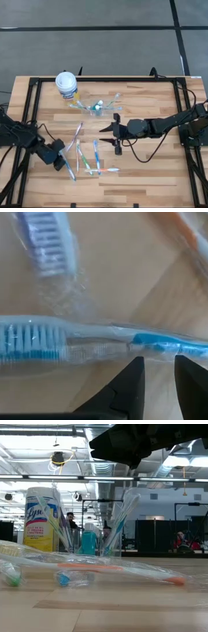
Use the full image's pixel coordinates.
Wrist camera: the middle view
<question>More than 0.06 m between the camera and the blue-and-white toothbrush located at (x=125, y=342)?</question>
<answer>yes</answer>
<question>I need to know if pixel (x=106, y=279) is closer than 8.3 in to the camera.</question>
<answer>yes</answer>
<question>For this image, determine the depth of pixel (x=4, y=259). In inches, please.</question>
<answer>About 3.6 in.</answer>
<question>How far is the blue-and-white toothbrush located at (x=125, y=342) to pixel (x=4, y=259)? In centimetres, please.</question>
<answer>It comes to 6.2 cm.</answer>
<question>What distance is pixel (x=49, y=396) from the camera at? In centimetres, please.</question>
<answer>Roughly 10.5 cm from the viewpoint.</answer>
